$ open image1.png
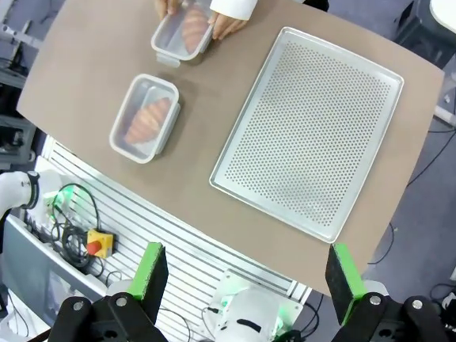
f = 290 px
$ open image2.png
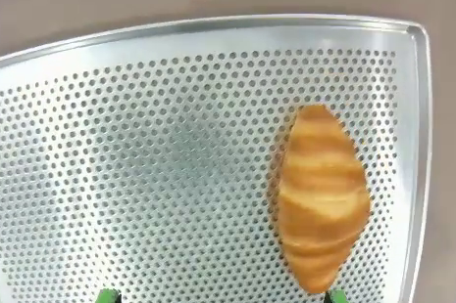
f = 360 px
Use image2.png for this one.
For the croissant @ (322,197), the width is 6.9 centimetres.
